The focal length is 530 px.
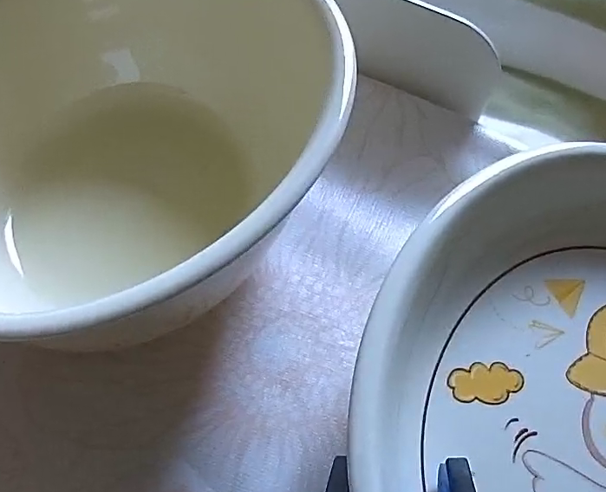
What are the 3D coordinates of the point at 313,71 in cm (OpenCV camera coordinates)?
(0.1, -3.9, 11.6)

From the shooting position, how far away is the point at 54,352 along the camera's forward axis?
135 mm

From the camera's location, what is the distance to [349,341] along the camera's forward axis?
140 mm

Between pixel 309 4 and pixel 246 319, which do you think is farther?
pixel 246 319

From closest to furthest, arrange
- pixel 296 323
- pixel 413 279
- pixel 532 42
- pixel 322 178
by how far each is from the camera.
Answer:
pixel 413 279
pixel 296 323
pixel 322 178
pixel 532 42

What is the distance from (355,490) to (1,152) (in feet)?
0.452

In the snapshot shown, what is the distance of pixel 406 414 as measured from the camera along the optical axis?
0.126m

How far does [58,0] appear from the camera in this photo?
13.3 centimetres

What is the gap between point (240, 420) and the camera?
130 mm

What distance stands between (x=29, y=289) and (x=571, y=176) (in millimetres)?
159

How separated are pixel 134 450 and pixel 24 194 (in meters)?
0.085

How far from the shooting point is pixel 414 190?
16.1cm

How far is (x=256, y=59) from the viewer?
135 mm

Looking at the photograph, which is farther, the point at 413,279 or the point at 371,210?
the point at 371,210

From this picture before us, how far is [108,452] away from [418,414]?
0.265 ft

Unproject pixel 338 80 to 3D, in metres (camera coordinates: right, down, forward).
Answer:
(0.006, -0.034, 0.105)

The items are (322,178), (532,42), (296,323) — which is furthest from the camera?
(532,42)

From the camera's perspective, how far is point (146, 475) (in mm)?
122

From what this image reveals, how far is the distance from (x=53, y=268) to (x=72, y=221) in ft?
0.051

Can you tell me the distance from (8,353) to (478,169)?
15.3cm

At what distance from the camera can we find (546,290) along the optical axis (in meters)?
0.147

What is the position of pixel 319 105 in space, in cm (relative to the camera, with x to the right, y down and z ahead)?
(0.3, -3.0, 11.0)

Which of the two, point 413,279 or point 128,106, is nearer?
point 413,279
